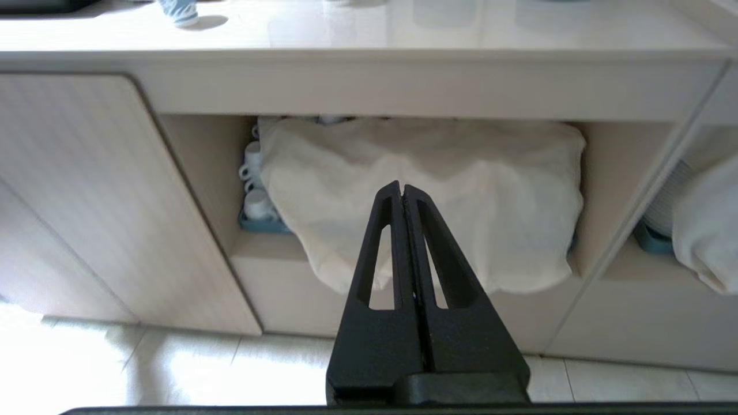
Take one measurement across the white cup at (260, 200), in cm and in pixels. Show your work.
True size: about 7.4 cm
Opposite edges: (260, 220), (261, 190)
Size in pixels = sqrt((261 - 260)^2 + (220 - 190)^2) = 30 px
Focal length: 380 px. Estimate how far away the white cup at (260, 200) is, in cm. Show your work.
Depth = focal length * true size / size in pixels = 380 * 7.4 / 30 = 93.7 cm
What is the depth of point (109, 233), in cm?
85.6
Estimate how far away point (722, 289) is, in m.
0.761
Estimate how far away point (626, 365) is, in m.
1.057
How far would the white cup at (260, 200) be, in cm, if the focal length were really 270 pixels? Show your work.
Depth = focal length * true size / size in pixels = 270 * 7.4 / 30 = 66.6 cm
